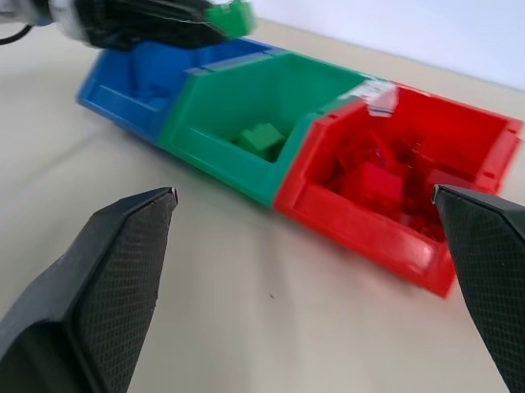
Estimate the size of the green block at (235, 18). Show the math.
True size ≈ 3.0 cm
Edges: (213, 25), (252, 14)
Size in pixels = sqrt((252 - 213)^2 + (25 - 14)^2) = 41 px
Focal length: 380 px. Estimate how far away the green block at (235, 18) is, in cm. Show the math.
Distance = focal length * true size / size in pixels = 380 * 3.0 / 41 = 27.8 cm
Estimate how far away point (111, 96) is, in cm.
33.6
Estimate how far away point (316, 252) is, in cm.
24.9
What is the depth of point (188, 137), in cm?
29.2
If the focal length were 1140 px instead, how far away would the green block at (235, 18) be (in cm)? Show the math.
Distance = focal length * true size / size in pixels = 1140 * 3.0 / 41 = 83.4 cm
